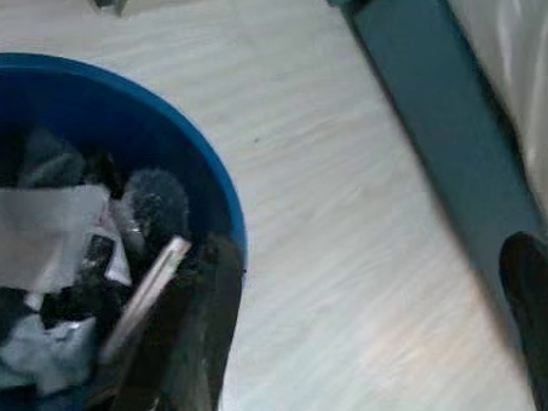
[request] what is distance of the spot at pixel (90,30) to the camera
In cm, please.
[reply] I'd estimate 70.8 centimetres.
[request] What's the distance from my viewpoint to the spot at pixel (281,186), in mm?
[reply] 800 millimetres from the camera.
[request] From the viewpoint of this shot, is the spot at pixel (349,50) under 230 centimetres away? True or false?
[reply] True
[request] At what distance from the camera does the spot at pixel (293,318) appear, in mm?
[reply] Somewhere near 748 millimetres.
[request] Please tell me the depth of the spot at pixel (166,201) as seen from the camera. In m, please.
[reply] 0.492 metres, roughly.
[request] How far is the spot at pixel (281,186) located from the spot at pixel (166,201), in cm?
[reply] Roughly 33.1 centimetres in a straight line.
